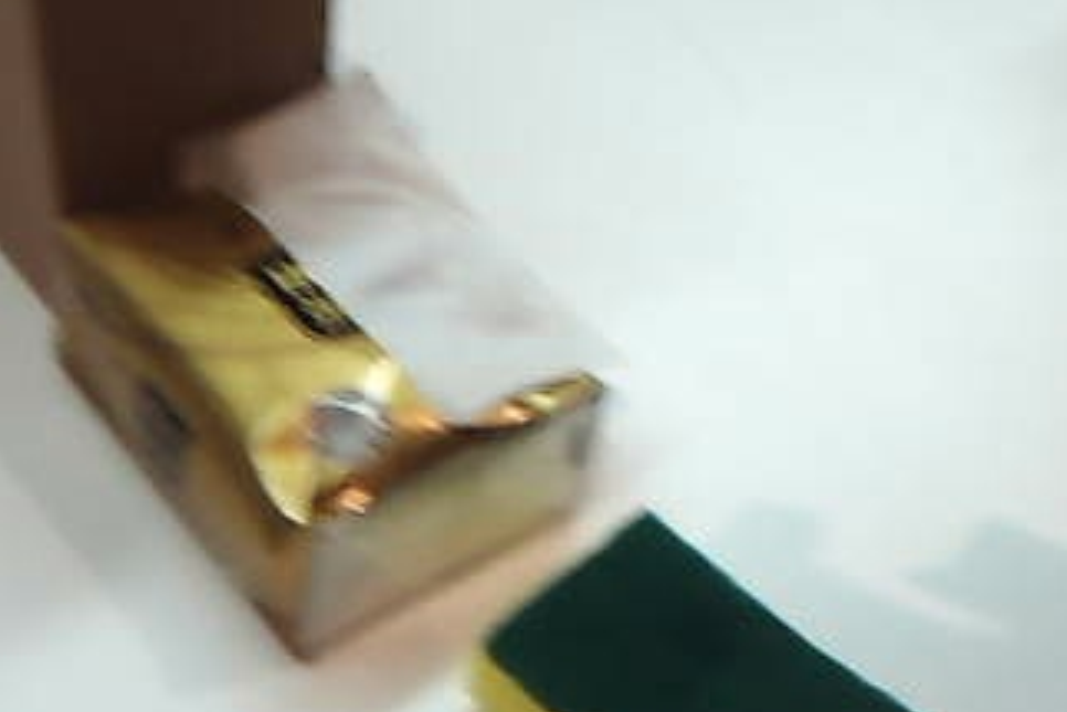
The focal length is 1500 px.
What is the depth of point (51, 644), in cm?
39.5
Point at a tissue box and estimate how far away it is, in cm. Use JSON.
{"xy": [286, 435], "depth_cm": 38.7}
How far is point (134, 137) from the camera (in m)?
0.435
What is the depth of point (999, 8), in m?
0.756
